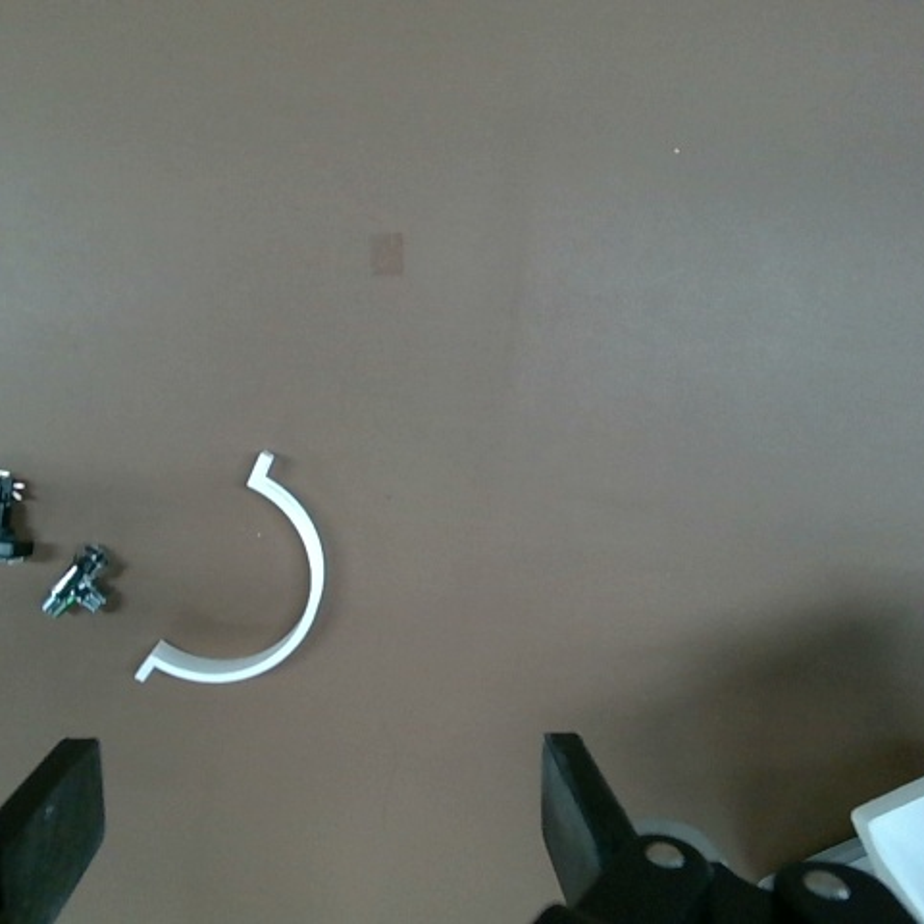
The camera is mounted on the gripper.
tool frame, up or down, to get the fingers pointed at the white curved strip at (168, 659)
down
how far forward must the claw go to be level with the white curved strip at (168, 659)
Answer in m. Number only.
0.382
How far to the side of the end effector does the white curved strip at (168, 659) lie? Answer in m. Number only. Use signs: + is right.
-0.143
